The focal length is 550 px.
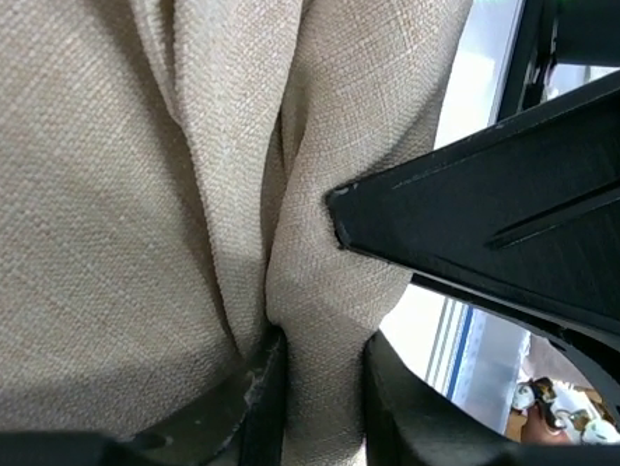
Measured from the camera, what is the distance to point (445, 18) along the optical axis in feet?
0.399

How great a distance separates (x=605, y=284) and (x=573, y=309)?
0.010 metres

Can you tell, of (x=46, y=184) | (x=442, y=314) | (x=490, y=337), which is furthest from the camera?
(x=490, y=337)

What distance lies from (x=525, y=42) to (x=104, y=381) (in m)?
0.325

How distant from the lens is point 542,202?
0.121m

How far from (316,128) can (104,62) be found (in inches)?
2.02

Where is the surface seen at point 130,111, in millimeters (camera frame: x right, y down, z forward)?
(-29, -20, 91)

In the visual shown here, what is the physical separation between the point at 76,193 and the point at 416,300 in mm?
202

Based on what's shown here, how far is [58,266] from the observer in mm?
84

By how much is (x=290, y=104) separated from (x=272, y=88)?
1.2 centimetres

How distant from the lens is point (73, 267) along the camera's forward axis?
0.283ft

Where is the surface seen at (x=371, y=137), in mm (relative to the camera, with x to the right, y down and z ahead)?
(14, -21, 122)

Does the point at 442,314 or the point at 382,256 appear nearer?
the point at 382,256

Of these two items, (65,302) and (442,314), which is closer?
(65,302)

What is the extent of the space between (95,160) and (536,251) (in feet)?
0.300

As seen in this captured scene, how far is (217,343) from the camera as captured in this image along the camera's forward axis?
4.83 inches

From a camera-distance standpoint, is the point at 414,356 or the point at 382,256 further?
the point at 414,356

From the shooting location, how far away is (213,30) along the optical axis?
0.100 meters

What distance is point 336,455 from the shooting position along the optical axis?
0.134 m

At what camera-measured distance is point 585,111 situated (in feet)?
0.397

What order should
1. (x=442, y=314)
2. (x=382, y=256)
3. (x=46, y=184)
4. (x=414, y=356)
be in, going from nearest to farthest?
(x=46, y=184)
(x=382, y=256)
(x=414, y=356)
(x=442, y=314)

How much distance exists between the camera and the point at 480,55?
0.898ft

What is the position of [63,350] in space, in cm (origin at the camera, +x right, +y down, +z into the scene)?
(-3.9, 1.9, 8.7)
